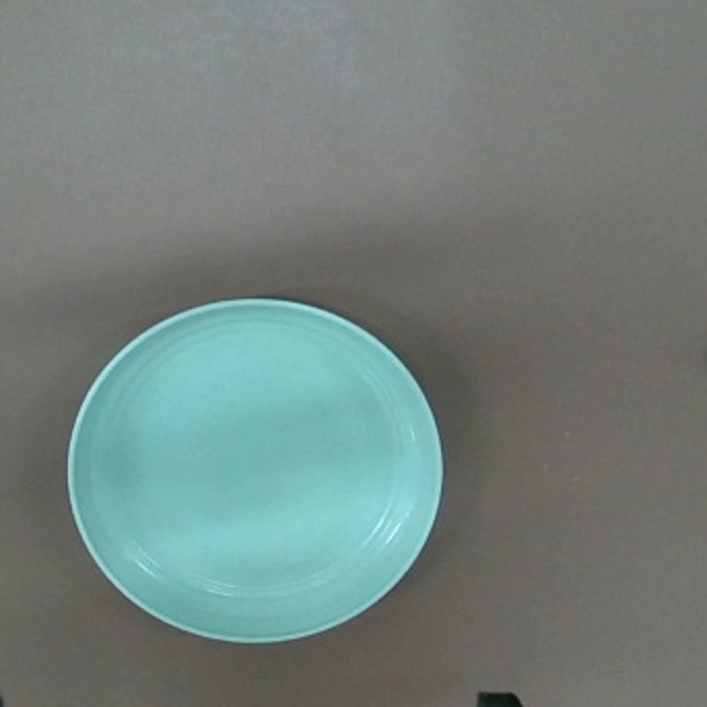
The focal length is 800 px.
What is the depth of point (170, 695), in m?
0.492
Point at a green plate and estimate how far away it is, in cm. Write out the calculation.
Location: (256, 456)
Edge pixels: (69, 470), (442, 470)
Apparent size = 442 - 69 = 373 px
Real size ≈ 19.7 cm
Distance = focal length · real size / apparent size = 800 · 19.7 / 373 = 42.3 cm
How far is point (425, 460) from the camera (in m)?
0.429
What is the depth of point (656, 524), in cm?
47.2
